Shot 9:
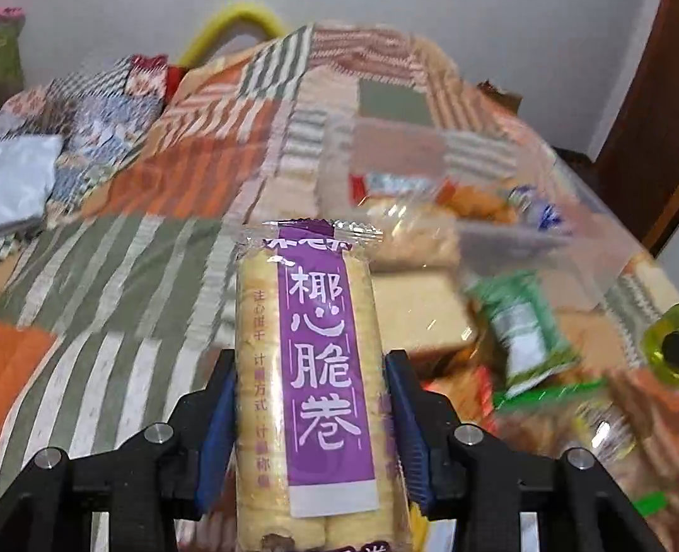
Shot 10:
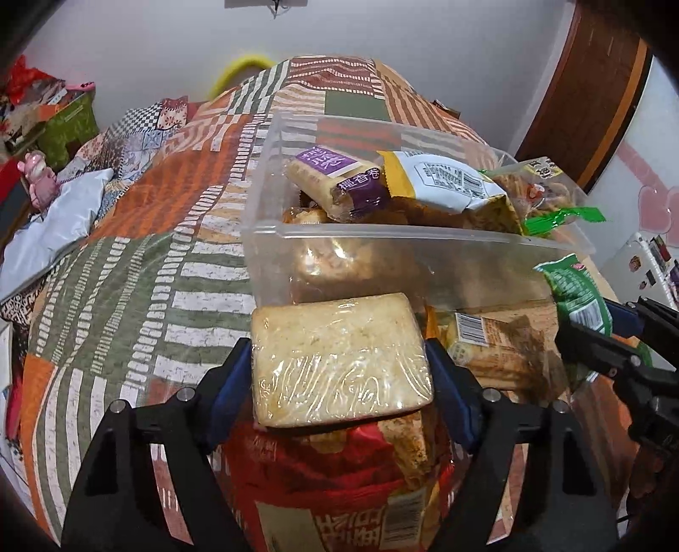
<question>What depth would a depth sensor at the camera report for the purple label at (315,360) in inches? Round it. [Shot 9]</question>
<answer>4</answer>
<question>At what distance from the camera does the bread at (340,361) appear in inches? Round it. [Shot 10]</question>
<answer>4</answer>
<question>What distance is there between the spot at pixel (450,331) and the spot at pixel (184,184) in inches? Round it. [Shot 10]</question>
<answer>12</answer>
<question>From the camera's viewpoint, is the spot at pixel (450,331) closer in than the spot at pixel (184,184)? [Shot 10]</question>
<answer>yes</answer>
